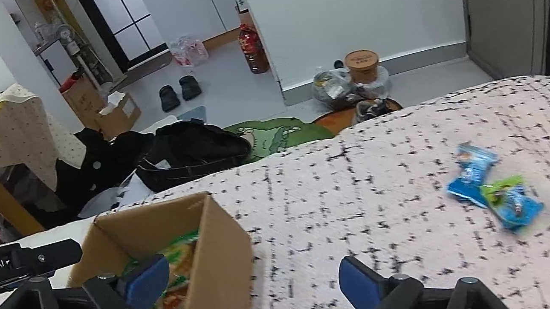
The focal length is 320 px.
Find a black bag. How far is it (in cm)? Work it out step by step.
Pixel: (188, 151)
Edges: (137, 167), (235, 134)
Apparent size = √((235 − 137)² + (167 − 134)²) = 103 px
Real size ≈ 37.4 cm
Depth = focal length × real size / apparent size = 320 × 37.4 / 103 = 116.2 cm
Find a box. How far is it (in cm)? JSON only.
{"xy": [217, 308], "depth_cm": 22.5}
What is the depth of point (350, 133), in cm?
39.1
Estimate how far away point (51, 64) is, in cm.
212.9
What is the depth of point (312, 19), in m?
1.142
